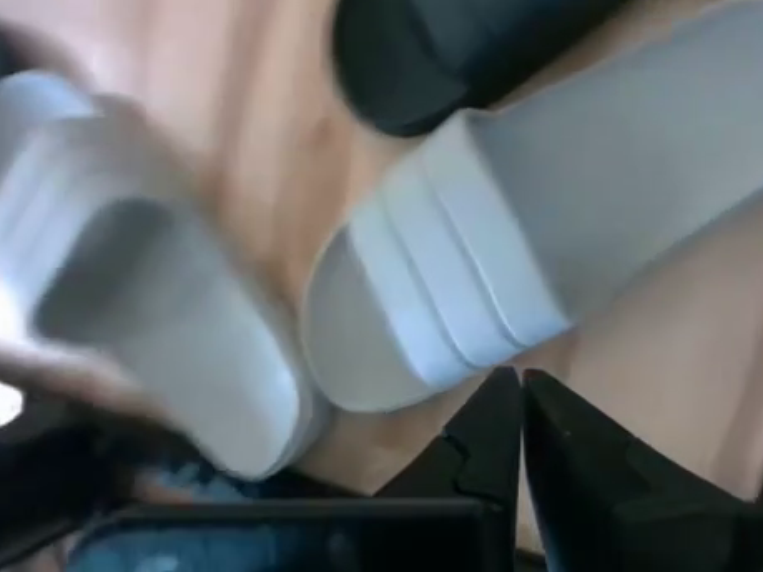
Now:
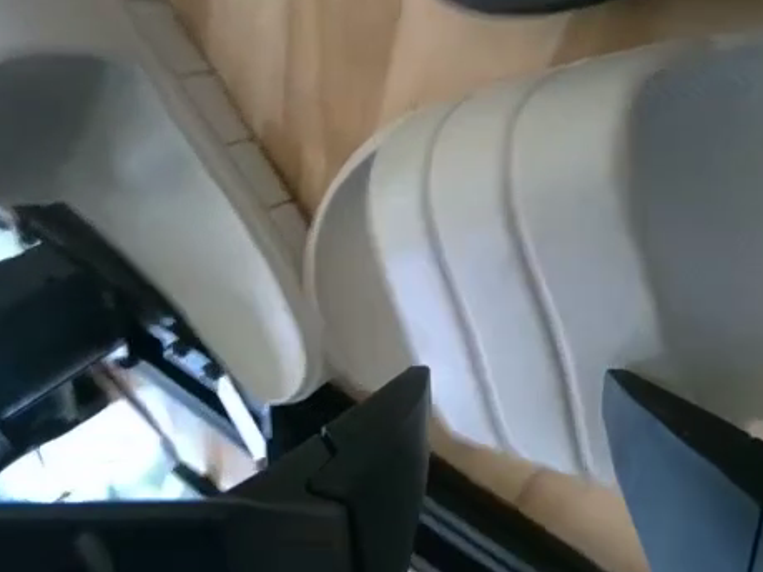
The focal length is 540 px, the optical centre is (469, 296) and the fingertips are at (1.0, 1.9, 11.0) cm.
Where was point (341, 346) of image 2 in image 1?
[336, 371]
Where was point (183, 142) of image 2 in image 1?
[216, 256]
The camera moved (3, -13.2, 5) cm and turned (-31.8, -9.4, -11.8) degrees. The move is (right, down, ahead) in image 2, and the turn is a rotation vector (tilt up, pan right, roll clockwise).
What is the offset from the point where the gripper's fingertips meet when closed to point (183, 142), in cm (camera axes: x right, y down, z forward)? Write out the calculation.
In image 1: (216, 256)
Lens distortion: small
With the camera's turn undone = (216, 256) rotated by (31.8, 9.4, 11.8) degrees = (320, -137)
Disparity in y = -137 - 142 = -279 px
Pixels from centre = -137 - 296 = -433 px
Depth = (focal length * move down - pixels from centre * move ahead) / disparity = (540 * (-13.2) - (-433) * 5) / (-279) = (-7128 - (-2165)) / (-279) = -4963 / (-279) = 17.8 cm
Right of the camera = (x - centre x) * depth / focal length = (183 - 469) * 17.8 / 540 = -9.4 cm
Down from the camera = (y - centre y) * depth / focal length = (142 - 296) * 17.8 / 540 = -5.1 cm
From the fingertips = (right, down, depth) - fingertips = (-9.4, -5.1, 17.8) - (1.0, 1.9, 11.0) = (-10.4, -7.0, 6.8) cm
Would closing now pinch that exact spot? no
